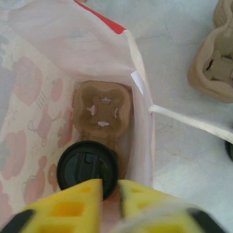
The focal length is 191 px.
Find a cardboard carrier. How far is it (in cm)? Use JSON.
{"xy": [102, 108], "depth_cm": 38.3}
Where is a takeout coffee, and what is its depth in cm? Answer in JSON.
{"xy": [85, 165], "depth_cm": 26.0}
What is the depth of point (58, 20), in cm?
16.2
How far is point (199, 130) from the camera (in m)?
0.37
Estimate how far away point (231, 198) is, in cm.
35.3
